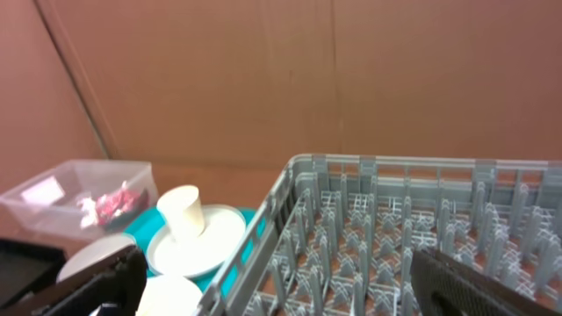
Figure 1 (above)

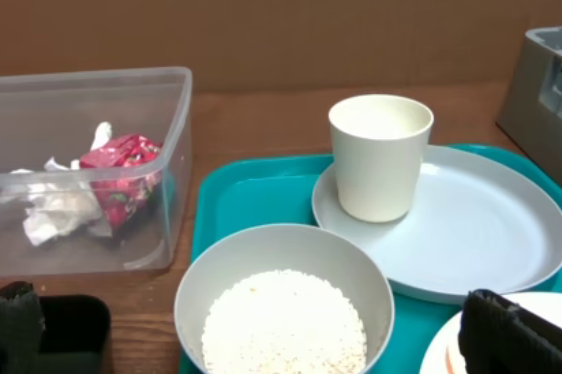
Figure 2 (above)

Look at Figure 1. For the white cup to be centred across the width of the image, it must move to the right.
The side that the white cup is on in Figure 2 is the right.
